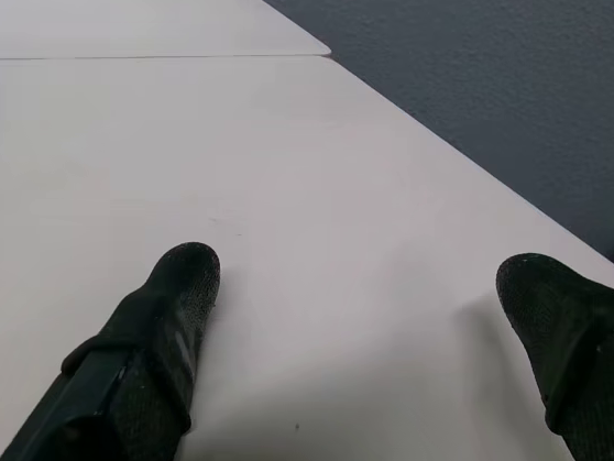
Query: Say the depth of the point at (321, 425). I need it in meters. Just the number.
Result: 0.089
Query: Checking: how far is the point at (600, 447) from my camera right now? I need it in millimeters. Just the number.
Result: 65
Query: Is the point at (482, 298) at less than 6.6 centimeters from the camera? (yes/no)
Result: no
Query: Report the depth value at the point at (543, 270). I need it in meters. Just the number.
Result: 0.087
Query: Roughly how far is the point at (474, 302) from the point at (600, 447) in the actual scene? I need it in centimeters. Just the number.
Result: 6.1
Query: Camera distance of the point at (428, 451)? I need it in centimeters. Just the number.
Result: 8.7
